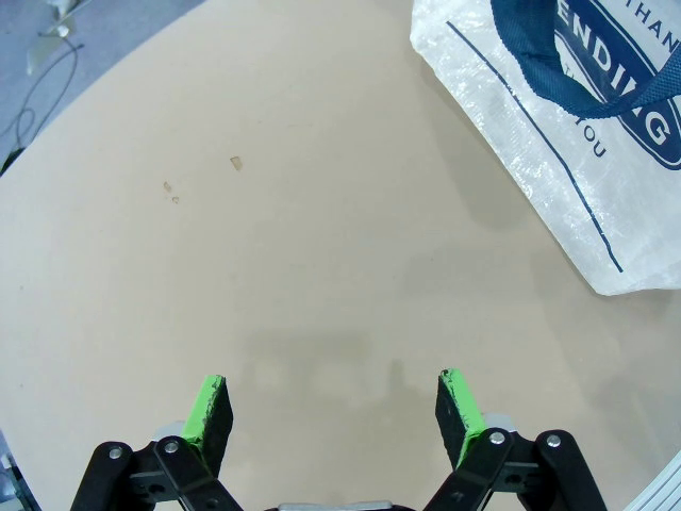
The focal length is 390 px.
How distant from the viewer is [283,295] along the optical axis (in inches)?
10.70

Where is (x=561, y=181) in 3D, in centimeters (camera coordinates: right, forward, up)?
(16.3, 23.8, 5.9)

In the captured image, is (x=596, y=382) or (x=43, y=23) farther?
(x=43, y=23)

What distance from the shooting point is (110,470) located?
79 millimetres

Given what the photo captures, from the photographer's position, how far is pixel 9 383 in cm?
28.7

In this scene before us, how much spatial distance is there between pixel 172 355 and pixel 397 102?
264mm

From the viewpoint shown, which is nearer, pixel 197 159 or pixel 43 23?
pixel 197 159

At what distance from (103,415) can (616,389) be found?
41.2 centimetres

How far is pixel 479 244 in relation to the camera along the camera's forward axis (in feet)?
0.84

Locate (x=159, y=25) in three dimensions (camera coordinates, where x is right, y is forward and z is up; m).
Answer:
(-0.647, 1.152, 0.894)

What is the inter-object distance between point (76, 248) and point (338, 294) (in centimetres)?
24.5

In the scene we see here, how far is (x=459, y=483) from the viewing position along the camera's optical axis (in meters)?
0.08

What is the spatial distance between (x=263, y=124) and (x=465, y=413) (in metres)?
0.27

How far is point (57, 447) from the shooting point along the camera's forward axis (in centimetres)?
27.2

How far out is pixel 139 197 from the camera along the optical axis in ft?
0.99

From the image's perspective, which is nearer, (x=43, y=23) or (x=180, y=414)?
(x=180, y=414)

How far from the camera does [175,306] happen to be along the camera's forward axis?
0.921 feet

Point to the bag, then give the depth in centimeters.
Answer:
(510,128), 25.7 centimeters
